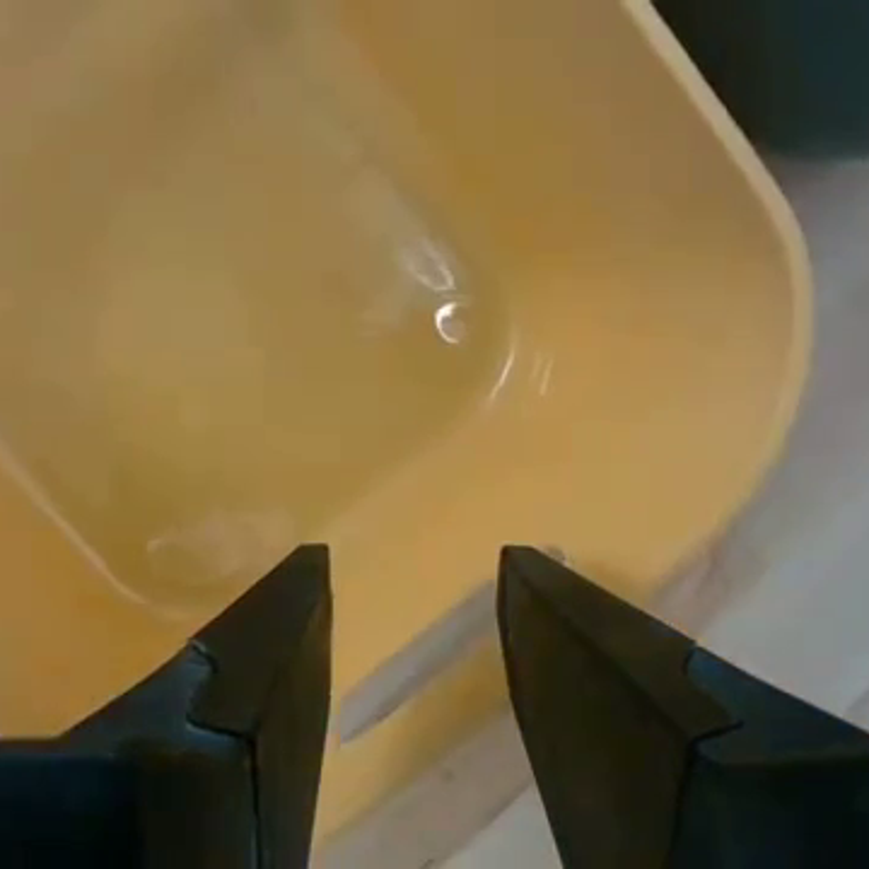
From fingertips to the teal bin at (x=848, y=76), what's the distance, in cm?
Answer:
Distance from the claw tips to the teal bin at (x=848, y=76) is estimated at 10.7 cm.
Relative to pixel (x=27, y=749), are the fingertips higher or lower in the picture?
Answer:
The fingertips are higher in the picture.
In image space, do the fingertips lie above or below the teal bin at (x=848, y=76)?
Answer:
The fingertips appear below the teal bin at (x=848, y=76) in the photo.
